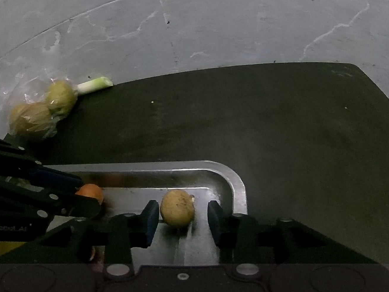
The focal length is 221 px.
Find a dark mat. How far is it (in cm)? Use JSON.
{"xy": [239, 115], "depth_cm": 24.9}
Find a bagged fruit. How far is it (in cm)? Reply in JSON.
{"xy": [41, 110], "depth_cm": 28.5}
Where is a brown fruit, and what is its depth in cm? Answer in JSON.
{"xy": [176, 211], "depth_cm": 15.3}
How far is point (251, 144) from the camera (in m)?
0.219
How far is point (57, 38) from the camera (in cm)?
28.8
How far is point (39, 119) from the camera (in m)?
0.281
